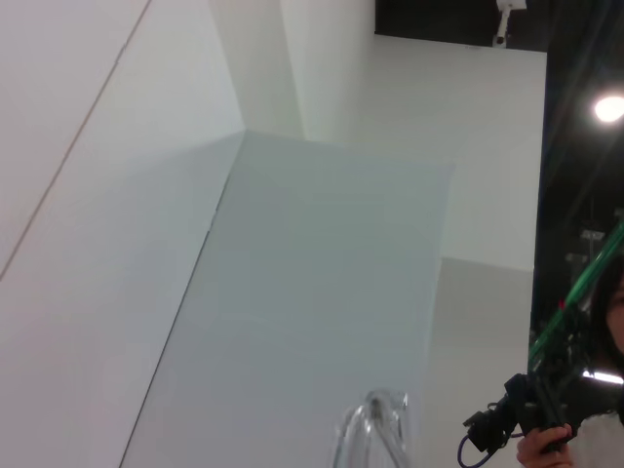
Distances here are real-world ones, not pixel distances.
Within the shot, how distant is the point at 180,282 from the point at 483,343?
122.8 cm

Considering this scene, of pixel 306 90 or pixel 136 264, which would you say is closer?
pixel 136 264

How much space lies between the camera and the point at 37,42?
52.8cm

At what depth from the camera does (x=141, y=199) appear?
2.473 feet

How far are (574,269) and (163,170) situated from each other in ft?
15.499

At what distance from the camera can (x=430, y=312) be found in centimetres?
91.6

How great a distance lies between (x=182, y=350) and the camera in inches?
34.58

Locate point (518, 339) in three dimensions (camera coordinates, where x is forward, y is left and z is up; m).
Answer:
(1.849, -0.656, -0.319)

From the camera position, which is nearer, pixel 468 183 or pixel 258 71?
pixel 258 71

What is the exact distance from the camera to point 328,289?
0.931m

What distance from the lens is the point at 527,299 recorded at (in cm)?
191.5

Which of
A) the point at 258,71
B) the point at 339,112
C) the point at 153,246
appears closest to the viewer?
the point at 153,246

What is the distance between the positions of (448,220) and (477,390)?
0.617 metres

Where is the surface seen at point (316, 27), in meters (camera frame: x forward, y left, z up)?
(1.657, -0.030, 0.581)

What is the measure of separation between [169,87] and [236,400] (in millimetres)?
440

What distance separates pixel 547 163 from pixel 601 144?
1.309 feet

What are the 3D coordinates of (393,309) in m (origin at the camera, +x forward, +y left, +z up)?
(0.914, -0.135, -0.112)

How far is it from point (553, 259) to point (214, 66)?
4.752 metres

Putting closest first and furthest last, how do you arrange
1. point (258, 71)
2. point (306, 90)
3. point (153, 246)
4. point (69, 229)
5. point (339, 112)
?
point (69, 229) < point (153, 246) < point (258, 71) < point (306, 90) < point (339, 112)

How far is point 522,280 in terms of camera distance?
195.9 centimetres

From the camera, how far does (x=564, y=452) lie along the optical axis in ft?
2.887

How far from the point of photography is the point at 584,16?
346.9 centimetres

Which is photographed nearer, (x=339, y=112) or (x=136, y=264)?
(x=136, y=264)
